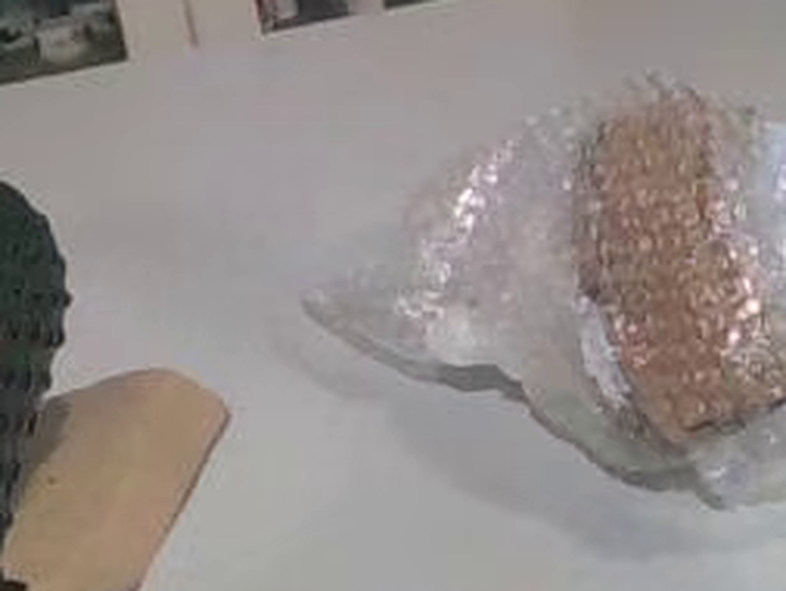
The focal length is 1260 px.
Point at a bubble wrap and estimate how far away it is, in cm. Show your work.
Location: (601, 256)
Opposite edges: (553, 431), (712, 104)
Apparent span = √((712 - 553)² + (431 - 104)²) = 364 px
Real span ≈ 9.0 cm
Distance from the camera = focal length × real span / apparent span = 1260 × 9.0 / 364 = 31.2 cm
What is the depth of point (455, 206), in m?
0.34
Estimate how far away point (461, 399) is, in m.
0.35
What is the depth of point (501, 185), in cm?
33.4
